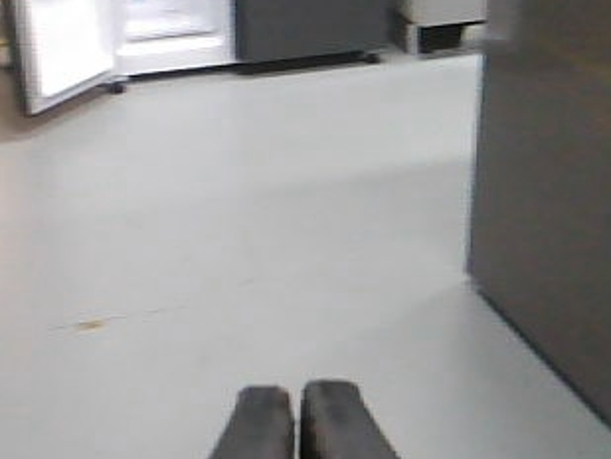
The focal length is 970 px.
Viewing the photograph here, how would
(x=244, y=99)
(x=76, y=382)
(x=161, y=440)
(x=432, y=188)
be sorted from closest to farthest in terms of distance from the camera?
(x=161, y=440)
(x=76, y=382)
(x=432, y=188)
(x=244, y=99)

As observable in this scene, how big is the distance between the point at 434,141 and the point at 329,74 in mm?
576

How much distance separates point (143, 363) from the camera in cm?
166.4

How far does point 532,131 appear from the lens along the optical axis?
158.6 centimetres

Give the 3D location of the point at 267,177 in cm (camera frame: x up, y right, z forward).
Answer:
(12.4, -8.9, 231.1)

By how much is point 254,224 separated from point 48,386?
0.638 m

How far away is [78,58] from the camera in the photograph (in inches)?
103.72

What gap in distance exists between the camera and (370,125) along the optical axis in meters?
2.586

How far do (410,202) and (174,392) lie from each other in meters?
0.815

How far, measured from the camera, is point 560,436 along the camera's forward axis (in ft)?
4.913

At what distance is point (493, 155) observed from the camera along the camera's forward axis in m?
1.717

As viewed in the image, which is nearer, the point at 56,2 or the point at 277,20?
the point at 56,2

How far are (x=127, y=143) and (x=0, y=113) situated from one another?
0.436 metres

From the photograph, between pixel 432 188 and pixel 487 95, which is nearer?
pixel 487 95

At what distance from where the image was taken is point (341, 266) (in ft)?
6.367

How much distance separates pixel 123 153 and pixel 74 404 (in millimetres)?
992

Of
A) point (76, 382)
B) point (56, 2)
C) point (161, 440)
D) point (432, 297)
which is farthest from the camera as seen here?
point (56, 2)

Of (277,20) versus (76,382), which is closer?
(76,382)

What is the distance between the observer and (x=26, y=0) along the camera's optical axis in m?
2.395

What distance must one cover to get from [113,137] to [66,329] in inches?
34.75

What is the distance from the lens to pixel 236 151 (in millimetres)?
2444

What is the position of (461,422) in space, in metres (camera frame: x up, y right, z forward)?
(-0.299, 0.242, 1.523)

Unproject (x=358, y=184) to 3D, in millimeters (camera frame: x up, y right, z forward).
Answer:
(103, 124, 2264)
